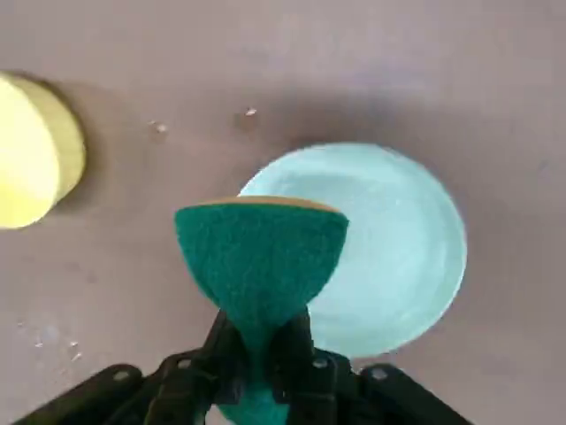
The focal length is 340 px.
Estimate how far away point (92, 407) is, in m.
0.083
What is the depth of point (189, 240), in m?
0.125
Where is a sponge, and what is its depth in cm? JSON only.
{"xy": [262, 254], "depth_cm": 12.1}
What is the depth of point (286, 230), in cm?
12.0
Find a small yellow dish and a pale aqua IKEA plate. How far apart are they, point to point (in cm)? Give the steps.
Small yellow dish: pixel (42, 141), depth ≈ 24.2 cm
Pale aqua IKEA plate: pixel (393, 283), depth ≈ 27.7 cm
Gap across the image ≈ 28.4 cm
Depth gap = 27.7 - 24.2 = 3.5 cm
Total distance = √(gap across the image² + depth gap²) = √(28.4² + 3.5²) = 28.6 cm
